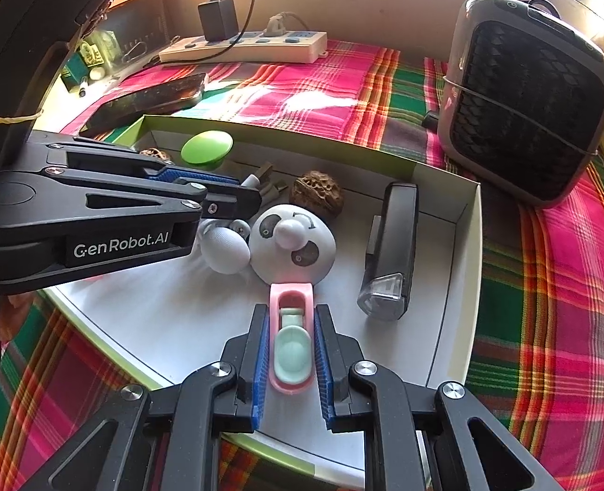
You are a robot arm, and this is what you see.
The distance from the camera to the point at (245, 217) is 15.7 cm.
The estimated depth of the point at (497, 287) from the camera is 13.6 cm.
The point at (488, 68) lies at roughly 12.0 cm from the camera.
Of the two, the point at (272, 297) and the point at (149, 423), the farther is the point at (272, 297).
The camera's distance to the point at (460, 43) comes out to 12.6 cm.
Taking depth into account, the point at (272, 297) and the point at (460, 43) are 18.3 cm apart.
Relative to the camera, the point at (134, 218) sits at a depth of 7.2 cm.
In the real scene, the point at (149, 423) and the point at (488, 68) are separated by 22.2 cm, point to point.
